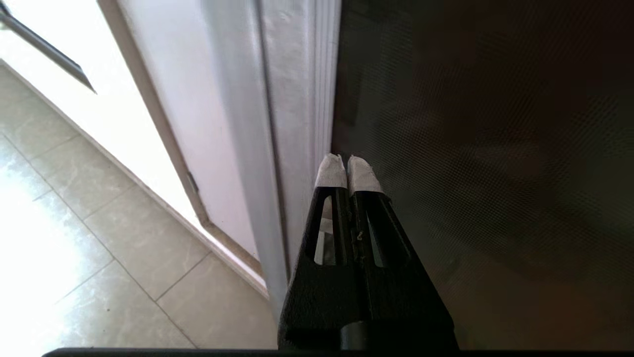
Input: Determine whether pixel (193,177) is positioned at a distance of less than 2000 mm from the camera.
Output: Yes
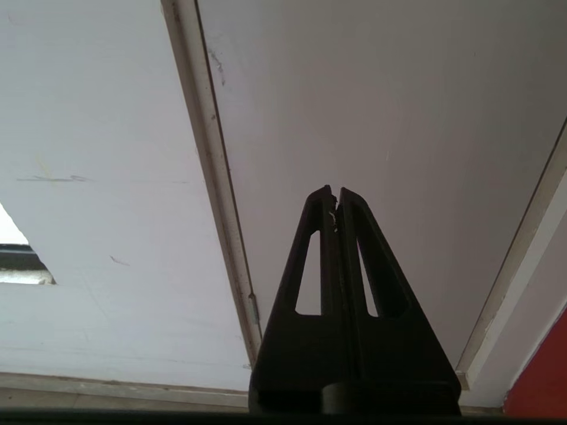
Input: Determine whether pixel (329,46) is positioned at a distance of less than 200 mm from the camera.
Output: No
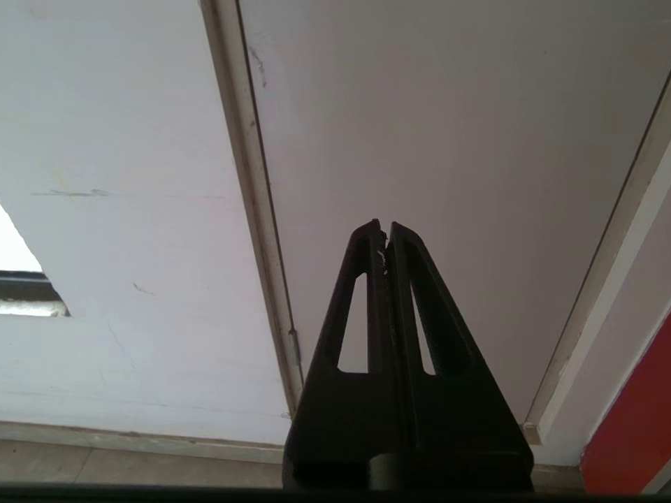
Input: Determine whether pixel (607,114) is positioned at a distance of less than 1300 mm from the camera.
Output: Yes
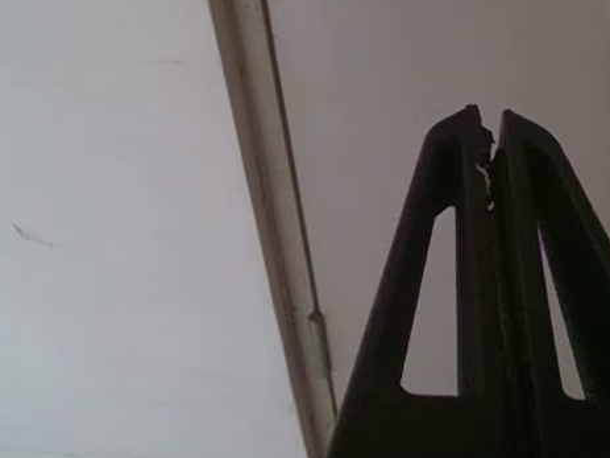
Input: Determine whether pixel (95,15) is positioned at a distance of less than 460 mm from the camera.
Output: No
